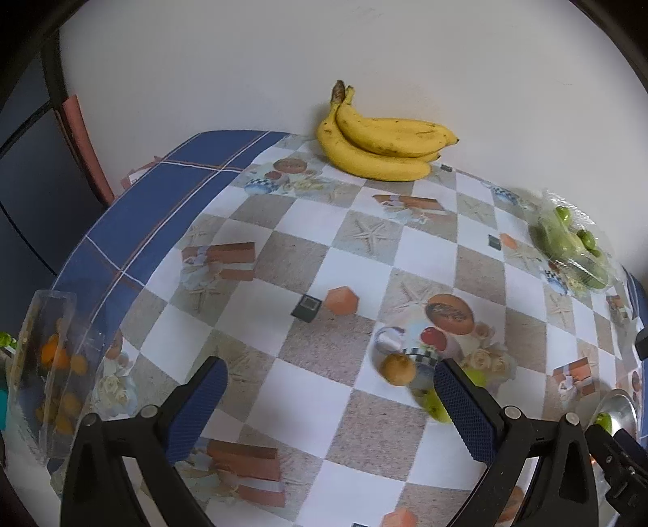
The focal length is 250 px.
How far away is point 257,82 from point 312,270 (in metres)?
0.410

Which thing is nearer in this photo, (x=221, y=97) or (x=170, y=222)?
(x=170, y=222)

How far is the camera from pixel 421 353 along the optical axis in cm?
19.7

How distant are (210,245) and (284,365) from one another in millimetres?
163

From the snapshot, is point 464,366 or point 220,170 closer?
point 464,366

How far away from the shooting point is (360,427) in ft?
0.546

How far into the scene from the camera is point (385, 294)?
22.7 centimetres

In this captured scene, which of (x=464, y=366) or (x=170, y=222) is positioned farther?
(x=170, y=222)

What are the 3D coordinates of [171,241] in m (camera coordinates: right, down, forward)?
(-0.198, -0.056, 0.266)

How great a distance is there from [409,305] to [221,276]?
0.611 ft

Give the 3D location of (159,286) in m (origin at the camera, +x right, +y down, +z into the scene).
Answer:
(-0.188, 0.001, 0.231)

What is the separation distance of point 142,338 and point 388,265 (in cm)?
26.5

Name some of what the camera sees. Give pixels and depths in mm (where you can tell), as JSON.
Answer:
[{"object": "green apple", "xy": [438, 403]}, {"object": "small brown fruit", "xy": [399, 368], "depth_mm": 170}]

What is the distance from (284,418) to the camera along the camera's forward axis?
0.170 metres

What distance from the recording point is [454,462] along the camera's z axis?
0.144 m

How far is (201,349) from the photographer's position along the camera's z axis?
197mm

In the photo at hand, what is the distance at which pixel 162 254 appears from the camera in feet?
0.837

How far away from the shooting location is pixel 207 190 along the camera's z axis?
31.8 cm
